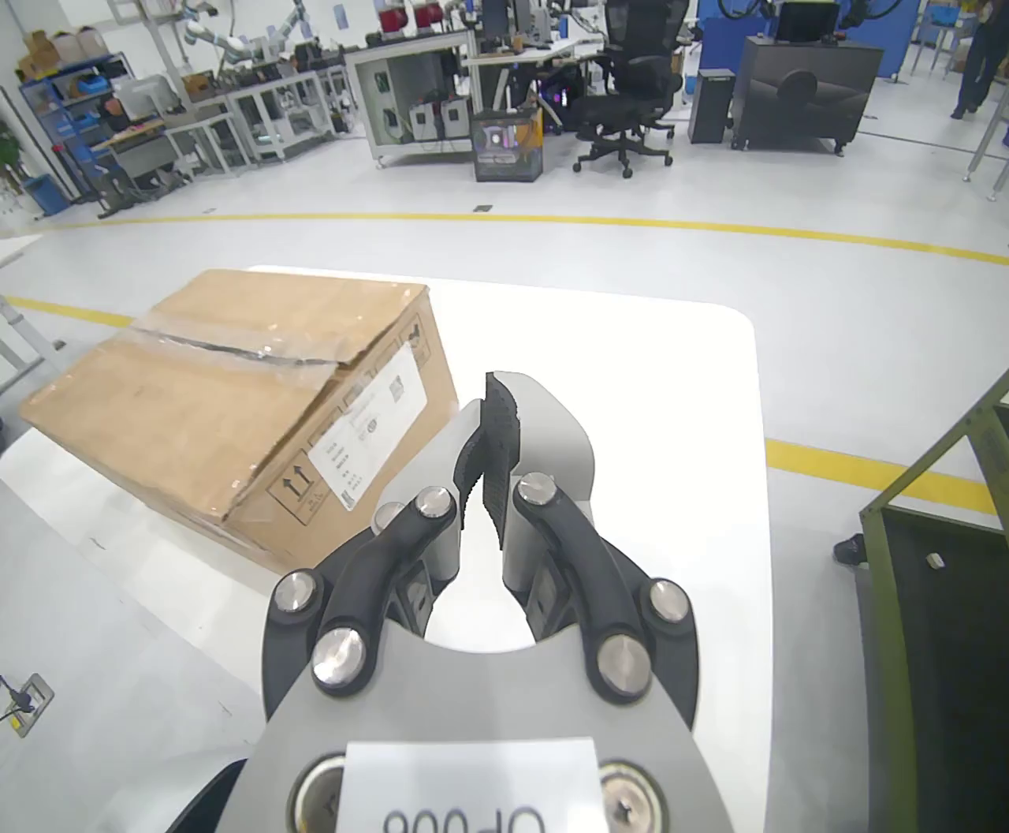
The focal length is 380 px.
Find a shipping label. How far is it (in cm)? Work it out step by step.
Pixel: (369, 427)
Opposite edges: (328, 484), (415, 360)
Apparent size = sqrt((415 - 328)^2 + (484 - 360)^2) = 151 px
Real size: about 12.4 cm
Distance = focal length * real size / apparent size = 380 * 12.4 / 151 = 31.2 cm
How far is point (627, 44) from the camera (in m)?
2.419
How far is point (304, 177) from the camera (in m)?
3.474
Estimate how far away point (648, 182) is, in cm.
240.3
